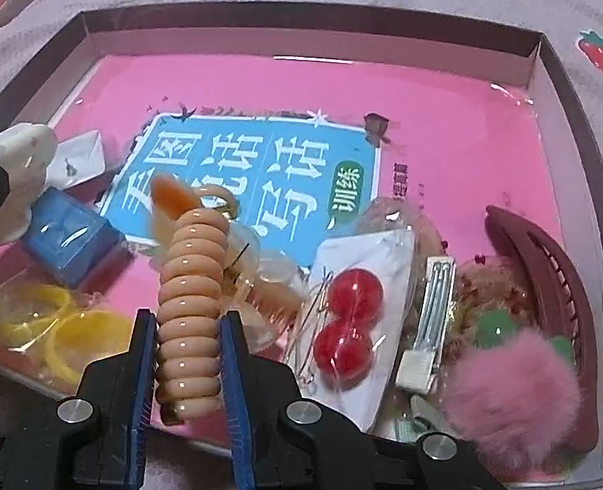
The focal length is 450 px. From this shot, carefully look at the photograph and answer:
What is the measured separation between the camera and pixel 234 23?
0.248 m

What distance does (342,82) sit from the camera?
243 millimetres

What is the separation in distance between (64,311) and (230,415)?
0.096 m

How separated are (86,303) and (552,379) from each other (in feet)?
0.519

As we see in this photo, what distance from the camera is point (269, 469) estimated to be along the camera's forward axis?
0.071 m

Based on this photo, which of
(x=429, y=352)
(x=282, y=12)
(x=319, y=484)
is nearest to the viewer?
(x=319, y=484)

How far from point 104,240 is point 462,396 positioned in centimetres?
14.0

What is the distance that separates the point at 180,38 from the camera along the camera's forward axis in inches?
10.19

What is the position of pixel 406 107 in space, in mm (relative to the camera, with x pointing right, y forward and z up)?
(59, 230, 72)

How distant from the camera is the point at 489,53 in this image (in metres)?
0.231

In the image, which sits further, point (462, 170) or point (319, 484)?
point (462, 170)

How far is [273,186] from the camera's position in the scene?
0.198 metres

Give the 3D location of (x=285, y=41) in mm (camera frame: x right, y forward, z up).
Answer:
(-5, 252, 122)

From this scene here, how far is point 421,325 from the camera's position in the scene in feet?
0.440

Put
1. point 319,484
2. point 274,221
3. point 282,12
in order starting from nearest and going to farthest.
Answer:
point 319,484, point 274,221, point 282,12

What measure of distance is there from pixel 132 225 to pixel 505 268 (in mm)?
156

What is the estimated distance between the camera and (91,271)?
0.540 feet

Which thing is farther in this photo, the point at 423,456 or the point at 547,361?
the point at 547,361

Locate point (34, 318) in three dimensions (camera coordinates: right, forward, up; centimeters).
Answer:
(-9.7, 14.4, -2.9)

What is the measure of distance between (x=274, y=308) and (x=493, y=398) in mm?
75

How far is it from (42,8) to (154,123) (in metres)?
0.234

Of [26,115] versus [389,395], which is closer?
[389,395]

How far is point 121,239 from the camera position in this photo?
0.173 metres
